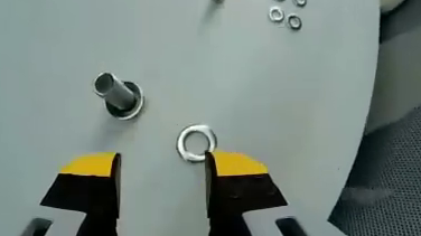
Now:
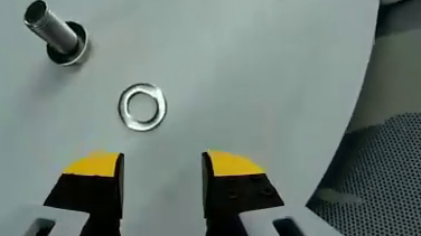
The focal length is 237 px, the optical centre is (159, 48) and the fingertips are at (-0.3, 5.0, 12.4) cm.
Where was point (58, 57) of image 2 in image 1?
[118, 112]
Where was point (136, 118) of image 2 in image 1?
[191, 152]
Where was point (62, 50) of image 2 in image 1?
[121, 107]
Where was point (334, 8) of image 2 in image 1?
[340, 30]
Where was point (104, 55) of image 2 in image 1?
[158, 105]
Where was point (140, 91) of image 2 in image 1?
[194, 130]
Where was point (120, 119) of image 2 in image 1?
[178, 154]
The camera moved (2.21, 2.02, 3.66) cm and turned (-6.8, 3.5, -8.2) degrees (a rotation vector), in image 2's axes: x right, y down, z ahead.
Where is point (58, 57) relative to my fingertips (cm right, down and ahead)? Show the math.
In image 1: (118, 112)
Lens distortion: too large to triangulate
Depth by eye ≈ 16.5 cm
Right of the camera ≈ -7.5 cm
Down from the camera ≈ 0.6 cm
From the fingertips = (right, down, depth) - fingertips = (-7.5, 0.6, 16.5) - (-0.3, 5.0, 12.4) = (-7.2, -4.4, 4.1) cm
If I closed now, would that point be between the fingertips? no
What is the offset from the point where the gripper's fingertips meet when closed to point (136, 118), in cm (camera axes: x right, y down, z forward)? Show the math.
In image 1: (191, 152)
Lens distortion: too large to triangulate
Depth by eye ≈ 16.4 cm
Right of the camera = (x - centre x) × depth / focal length = (136 - 159) × 16.4 / 237 = -1.6 cm
Down from the camera = (y - centre y) × depth / focal length = (118 - 48) × 16.4 / 237 = 4.8 cm
From the fingertips = (right, down, depth) - fingertips = (-1.6, 4.8, 16.4) - (-0.3, 5.0, 12.4) = (-1.3, -0.2, 4.0) cm
If I closed now, would that point be between the fingertips? no
